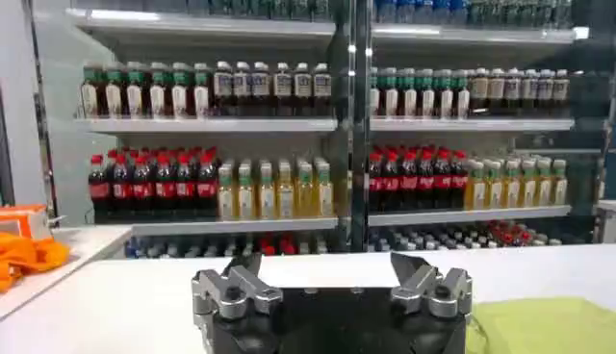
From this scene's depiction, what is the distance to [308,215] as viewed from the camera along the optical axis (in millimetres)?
1194

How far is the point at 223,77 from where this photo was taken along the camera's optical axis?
1114 millimetres

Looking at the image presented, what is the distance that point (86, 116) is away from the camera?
3.556 feet

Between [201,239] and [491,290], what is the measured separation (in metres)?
1.119

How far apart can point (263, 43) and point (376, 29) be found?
17.22 inches

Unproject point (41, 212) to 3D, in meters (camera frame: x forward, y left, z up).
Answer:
(0.716, 0.607, -0.070)

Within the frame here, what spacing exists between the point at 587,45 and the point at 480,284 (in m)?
1.286

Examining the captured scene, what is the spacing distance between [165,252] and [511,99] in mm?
1499

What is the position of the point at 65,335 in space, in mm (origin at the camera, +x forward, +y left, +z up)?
(404, 311, -197)

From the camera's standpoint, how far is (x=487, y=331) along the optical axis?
1.330 feet

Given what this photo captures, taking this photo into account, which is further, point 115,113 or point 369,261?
point 115,113

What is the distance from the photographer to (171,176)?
1110mm

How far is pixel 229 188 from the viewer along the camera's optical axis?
1141mm

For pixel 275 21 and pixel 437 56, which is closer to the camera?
pixel 275 21

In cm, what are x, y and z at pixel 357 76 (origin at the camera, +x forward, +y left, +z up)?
(104.5, -16.0, 34.5)

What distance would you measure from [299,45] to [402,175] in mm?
656

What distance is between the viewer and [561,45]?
4.280 ft

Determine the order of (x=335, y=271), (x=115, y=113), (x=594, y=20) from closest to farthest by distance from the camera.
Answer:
1. (x=335, y=271)
2. (x=115, y=113)
3. (x=594, y=20)

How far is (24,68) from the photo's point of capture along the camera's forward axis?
1.598 m

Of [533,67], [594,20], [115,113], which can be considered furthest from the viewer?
[533,67]

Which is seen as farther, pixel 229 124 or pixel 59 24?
pixel 59 24

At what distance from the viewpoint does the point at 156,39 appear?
1203 millimetres

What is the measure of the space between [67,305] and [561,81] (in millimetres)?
1708
